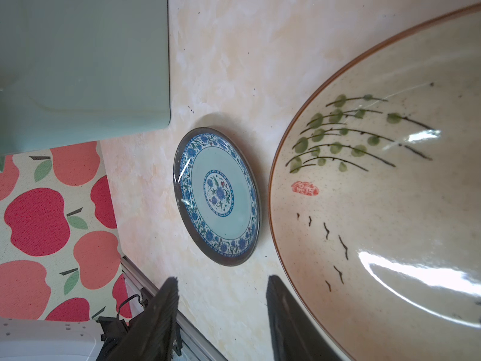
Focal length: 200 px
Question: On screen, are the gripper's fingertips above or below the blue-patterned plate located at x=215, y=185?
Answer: The gripper's fingertips appear below the blue-patterned plate located at x=215, y=185 in the picture.

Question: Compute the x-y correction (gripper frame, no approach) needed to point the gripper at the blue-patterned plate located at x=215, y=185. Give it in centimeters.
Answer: It's 0.4 centimeters to the left and 3.6 centimeters down.

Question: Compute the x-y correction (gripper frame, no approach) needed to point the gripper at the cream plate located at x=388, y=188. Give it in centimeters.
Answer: In the tool frame, pointing the fingers straight at the cream plate located at x=388, y=188 calls for a shift of 10.3 centimeters to the right and 2.3 centimeters up.

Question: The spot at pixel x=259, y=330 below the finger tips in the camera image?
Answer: Yes.

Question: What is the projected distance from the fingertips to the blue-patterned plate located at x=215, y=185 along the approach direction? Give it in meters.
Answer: 0.148 meters more.

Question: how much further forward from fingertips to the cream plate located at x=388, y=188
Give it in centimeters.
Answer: Roughly 4.3 centimeters ahead of the tips.

